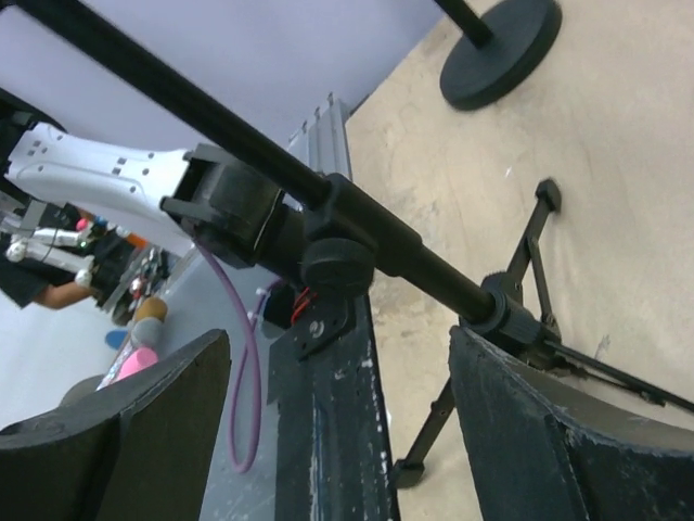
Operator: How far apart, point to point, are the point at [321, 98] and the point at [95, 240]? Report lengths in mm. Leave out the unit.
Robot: 1128
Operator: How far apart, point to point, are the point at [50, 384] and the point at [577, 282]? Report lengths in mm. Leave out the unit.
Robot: 2858
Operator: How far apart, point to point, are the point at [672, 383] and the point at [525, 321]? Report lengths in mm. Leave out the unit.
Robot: 64
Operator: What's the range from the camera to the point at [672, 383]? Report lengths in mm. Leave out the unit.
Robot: 192
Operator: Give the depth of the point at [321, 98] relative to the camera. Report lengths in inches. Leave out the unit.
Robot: 26.2
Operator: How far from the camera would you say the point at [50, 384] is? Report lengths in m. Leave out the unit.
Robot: 2.451
